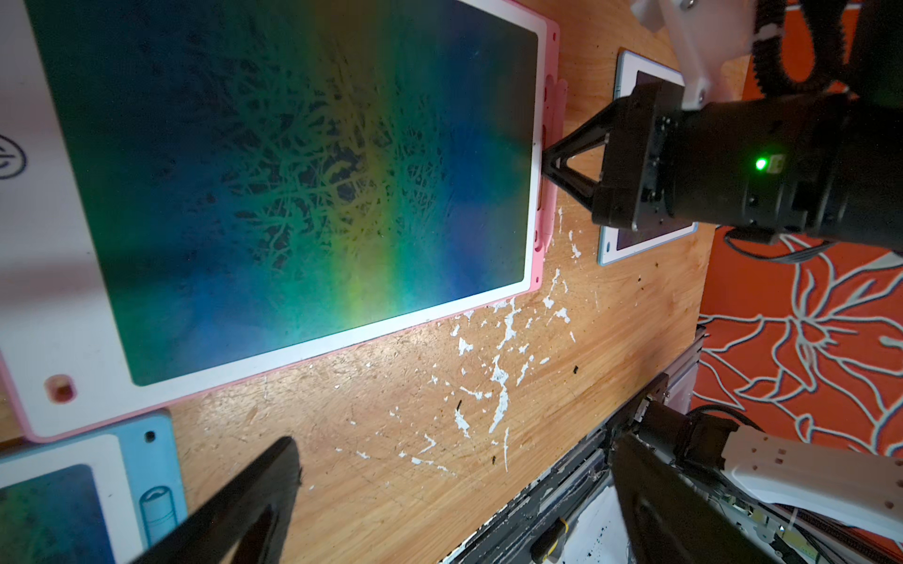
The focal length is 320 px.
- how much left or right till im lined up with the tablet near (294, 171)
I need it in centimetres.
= left by 7.4
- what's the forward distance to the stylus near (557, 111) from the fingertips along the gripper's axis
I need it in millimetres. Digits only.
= 213
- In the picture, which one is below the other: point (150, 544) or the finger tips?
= Point (150, 544).
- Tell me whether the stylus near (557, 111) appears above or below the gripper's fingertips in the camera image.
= Above.
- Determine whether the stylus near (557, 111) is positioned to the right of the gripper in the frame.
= Yes.
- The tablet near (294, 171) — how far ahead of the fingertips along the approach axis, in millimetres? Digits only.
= 88
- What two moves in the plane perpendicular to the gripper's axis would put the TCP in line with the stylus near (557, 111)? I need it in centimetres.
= right by 8.0 and up by 8.3
